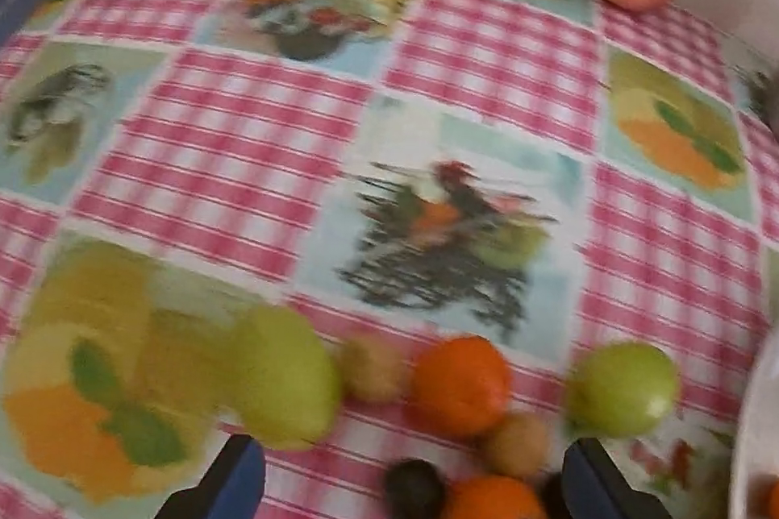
Which object would measure longer with a ruler, the green pear or the dark plum? the green pear
Which direction, right or left, would a robot push the green apple to get it to the dark plum? left
To get to the green pear in this view, which way must the dark plum slide, left or right? left
On screen, relative to the dark plum, is the green apple up or down? up
Down or up in the picture: which way must the dark plum go to end up at the green pear? up
